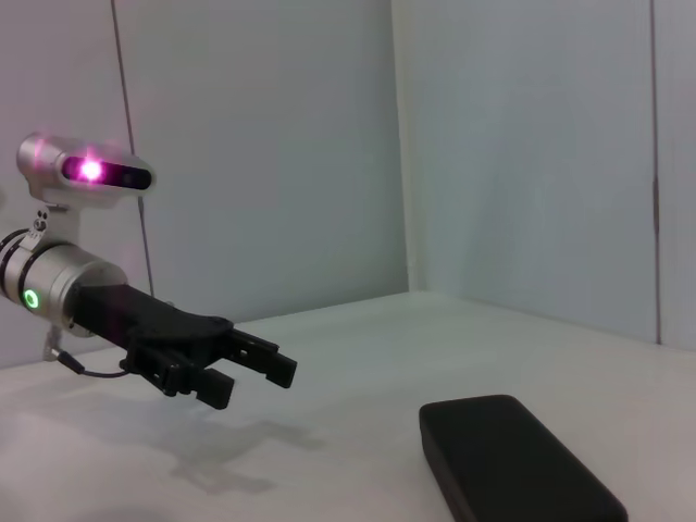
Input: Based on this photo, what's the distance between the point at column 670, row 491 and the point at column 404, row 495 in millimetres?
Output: 151 millimetres
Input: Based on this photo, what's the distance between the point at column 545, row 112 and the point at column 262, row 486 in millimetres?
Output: 476 millimetres
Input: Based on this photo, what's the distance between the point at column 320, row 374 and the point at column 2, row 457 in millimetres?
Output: 267 millimetres
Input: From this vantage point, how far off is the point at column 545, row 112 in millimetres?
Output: 689 millimetres
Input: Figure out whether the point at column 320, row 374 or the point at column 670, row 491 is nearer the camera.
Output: the point at column 670, row 491
